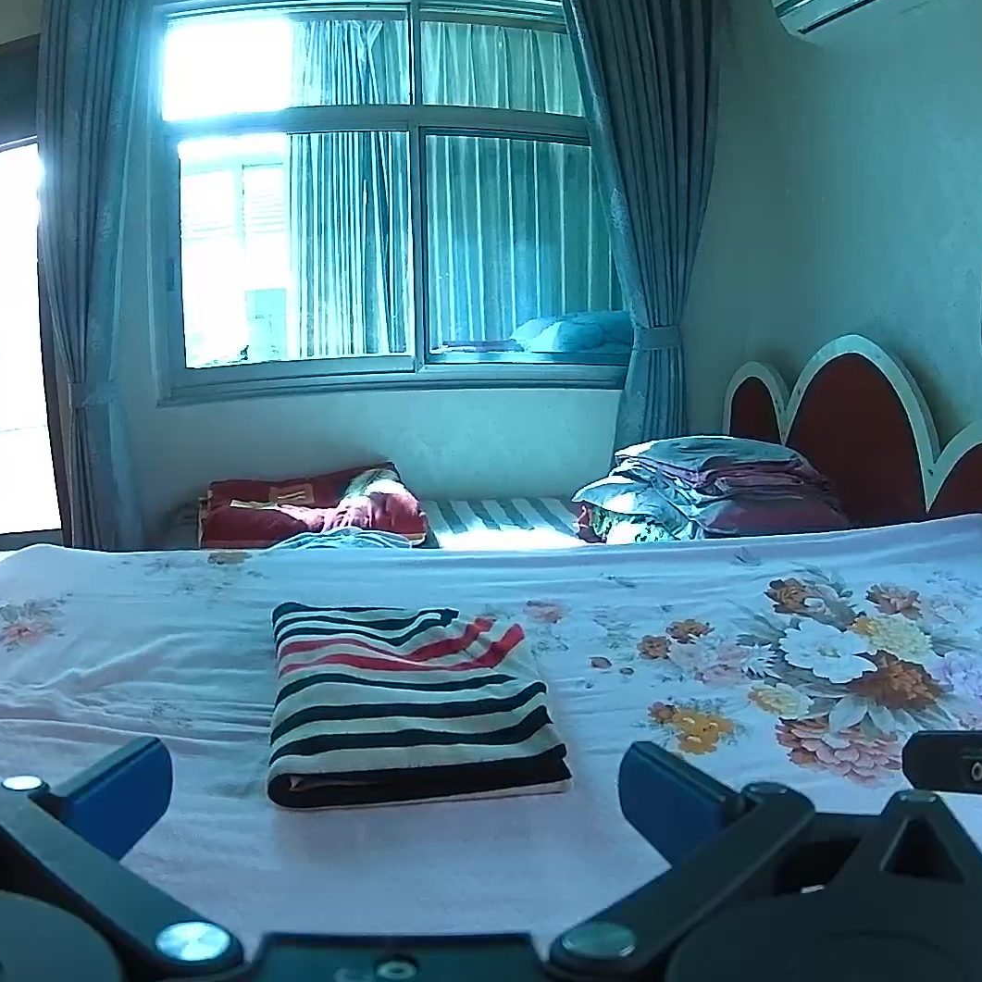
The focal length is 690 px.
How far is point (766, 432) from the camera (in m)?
2.03
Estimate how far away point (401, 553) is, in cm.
96.3
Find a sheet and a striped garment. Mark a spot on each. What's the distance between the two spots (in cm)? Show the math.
Sheet: at (792, 661), depth: about 65.0 cm
Striped garment: at (391, 702), depth: about 52.4 cm
Offset across the image: about 42.7 cm
Depth offset = 65.0 - 52.4 = 12.6 cm
Total distance = sqrt(offset across the image^2 + depth offset^2) = sqrt(42.7^2 + 12.6^2) = 44.5 cm
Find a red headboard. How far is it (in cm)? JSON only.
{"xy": [854, 414], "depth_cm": 157.1}
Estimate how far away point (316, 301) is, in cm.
220.9
